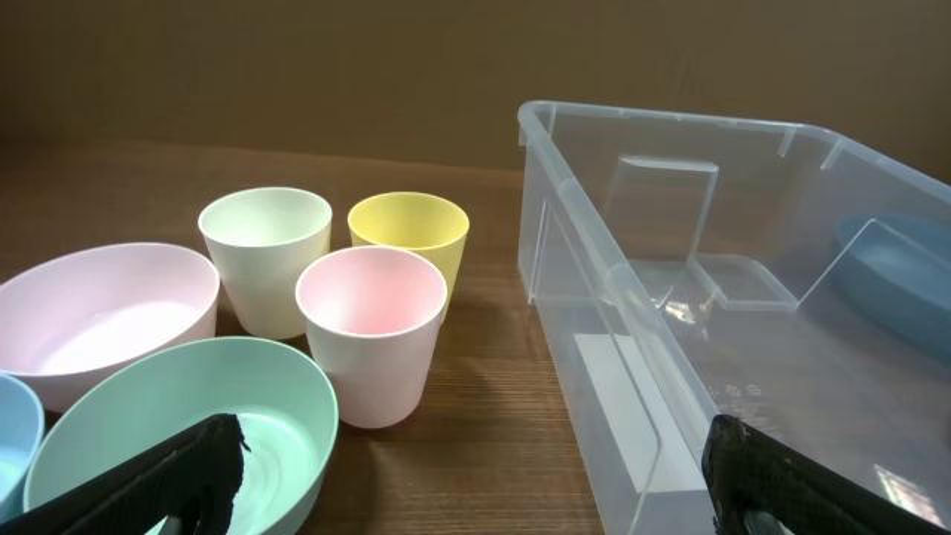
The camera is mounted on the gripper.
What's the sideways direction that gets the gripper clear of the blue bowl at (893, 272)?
left
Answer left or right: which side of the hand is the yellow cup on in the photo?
left
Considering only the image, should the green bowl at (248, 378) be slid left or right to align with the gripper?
right
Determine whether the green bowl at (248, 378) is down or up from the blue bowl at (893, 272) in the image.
down
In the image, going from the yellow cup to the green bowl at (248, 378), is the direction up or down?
down
